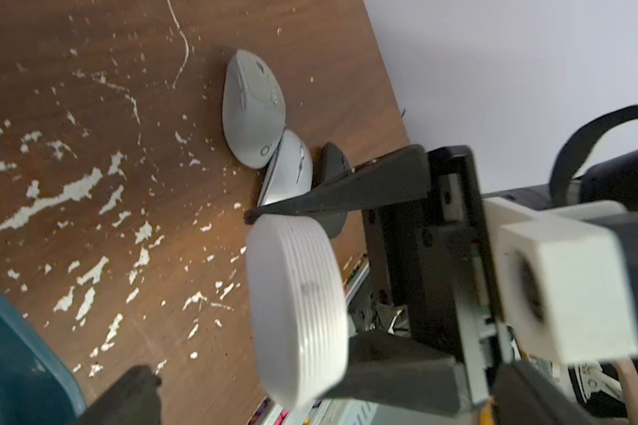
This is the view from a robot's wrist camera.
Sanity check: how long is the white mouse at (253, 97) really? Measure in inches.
~4.0 inches.
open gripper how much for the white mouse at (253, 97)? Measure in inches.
~2.3 inches.
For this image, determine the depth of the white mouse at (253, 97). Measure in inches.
~14.5 inches.
